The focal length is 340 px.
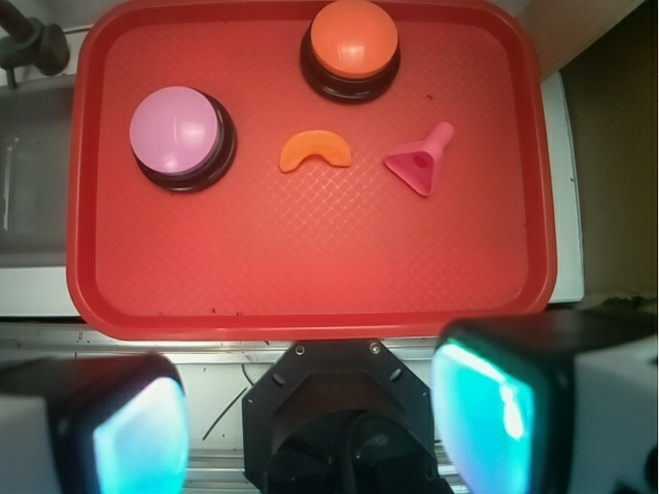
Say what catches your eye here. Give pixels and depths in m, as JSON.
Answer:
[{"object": "orange button", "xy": [352, 46], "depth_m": 0.266}, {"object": "crescent", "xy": [315, 150], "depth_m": 0.282}]

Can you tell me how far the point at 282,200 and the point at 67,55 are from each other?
26.4 cm

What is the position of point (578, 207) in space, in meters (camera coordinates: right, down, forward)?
(0.264, -0.044, 0.321)

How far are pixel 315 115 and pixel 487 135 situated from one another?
0.157 m

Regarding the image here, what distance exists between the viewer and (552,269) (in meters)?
0.283

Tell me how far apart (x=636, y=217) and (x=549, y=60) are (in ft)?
0.527

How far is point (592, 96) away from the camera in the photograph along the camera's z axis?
11.48 inches

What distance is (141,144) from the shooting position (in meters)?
0.258

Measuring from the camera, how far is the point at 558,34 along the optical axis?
0.884ft

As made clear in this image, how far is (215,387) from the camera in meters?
0.286

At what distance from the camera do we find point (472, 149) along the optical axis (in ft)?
0.983

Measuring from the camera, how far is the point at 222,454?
286 millimetres

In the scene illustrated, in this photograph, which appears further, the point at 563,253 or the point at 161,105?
the point at 563,253

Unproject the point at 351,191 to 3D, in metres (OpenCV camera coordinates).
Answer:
(0.033, -0.052, 0.293)

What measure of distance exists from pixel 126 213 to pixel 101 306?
3.19 inches

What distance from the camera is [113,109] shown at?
29.3 cm
